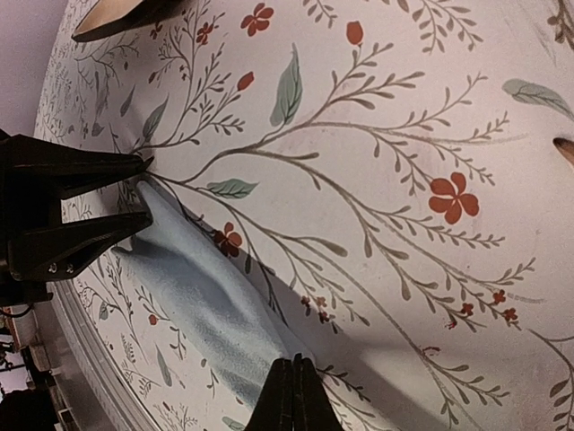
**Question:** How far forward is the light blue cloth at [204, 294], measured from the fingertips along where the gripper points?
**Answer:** 4.4 cm

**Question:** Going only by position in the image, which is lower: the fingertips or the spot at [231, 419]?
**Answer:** the spot at [231, 419]

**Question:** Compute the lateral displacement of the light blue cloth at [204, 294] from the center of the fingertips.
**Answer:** 4.0 cm to the left

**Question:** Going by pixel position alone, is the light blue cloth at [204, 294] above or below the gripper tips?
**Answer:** above

